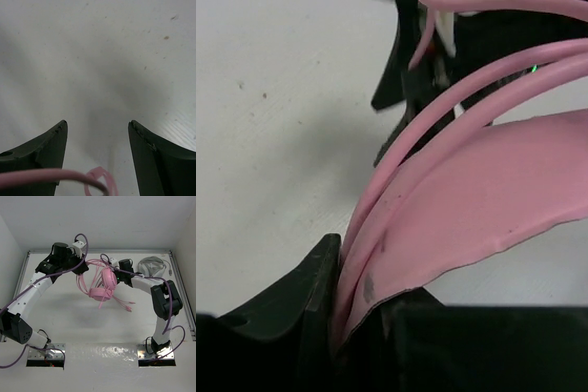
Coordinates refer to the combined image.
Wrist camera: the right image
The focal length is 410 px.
the flat pink headband at column 504, row 188 z distance from camera ... 9.4 centimeters
the point at column 513, row 201 or the point at column 220, row 157 nearer camera ... the point at column 513, row 201
closer: the point at column 367, row 293 or the point at column 459, row 291 ... the point at column 367, row 293
the point at column 526, row 188 distance to camera ... 9.2 centimeters
nearest to cam (the point at column 430, row 45|the point at column 281, row 69) ... the point at column 430, row 45
